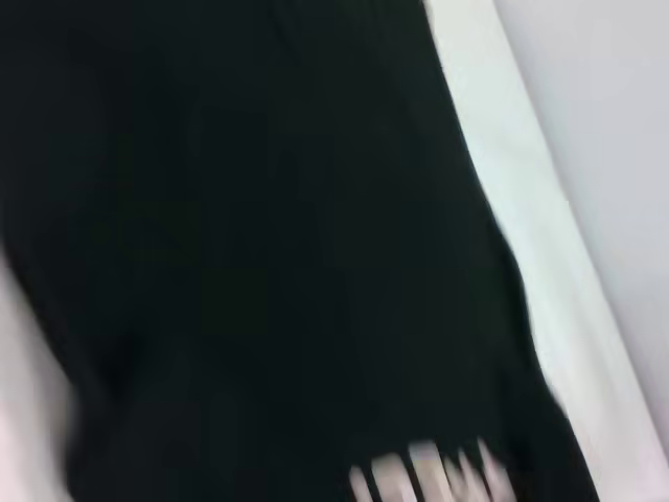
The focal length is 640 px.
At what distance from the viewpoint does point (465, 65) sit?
77.7 centimetres

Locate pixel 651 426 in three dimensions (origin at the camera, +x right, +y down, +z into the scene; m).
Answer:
(0.448, 0.236, 0.887)

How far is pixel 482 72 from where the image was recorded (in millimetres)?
823

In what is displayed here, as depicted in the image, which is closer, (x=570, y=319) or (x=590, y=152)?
(x=570, y=319)

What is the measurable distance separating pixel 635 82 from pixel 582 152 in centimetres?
11.9

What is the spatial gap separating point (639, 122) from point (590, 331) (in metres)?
0.34

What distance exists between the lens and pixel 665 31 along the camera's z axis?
90.5 cm

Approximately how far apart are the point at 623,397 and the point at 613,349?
71mm

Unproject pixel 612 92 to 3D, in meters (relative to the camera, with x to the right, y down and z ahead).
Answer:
(0.421, -0.241, 0.951)

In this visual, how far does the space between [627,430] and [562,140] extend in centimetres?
44.3

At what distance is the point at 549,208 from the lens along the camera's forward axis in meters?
0.86

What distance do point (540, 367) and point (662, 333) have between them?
413 mm

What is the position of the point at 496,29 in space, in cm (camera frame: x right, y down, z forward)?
(25.4, -34.0, 96.8)

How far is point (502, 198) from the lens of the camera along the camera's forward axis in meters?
0.71

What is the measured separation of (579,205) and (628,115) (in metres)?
0.14

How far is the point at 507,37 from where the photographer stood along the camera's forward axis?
102.3 cm

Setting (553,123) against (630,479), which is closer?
(630,479)

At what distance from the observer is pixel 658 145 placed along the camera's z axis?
918 mm

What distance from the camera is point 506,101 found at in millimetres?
875

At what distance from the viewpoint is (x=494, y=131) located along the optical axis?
0.78 m
